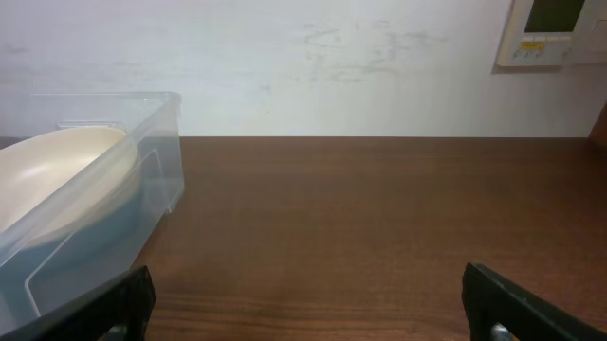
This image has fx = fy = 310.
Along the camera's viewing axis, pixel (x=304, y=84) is 577 millimetres out.
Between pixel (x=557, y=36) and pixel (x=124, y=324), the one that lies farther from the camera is pixel (x=557, y=36).
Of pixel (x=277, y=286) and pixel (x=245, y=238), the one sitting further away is pixel (x=245, y=238).
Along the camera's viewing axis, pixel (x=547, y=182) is 469 millimetres out.
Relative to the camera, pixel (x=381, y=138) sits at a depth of 616 millimetres.
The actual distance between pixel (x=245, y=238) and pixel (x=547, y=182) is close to 462 millimetres.
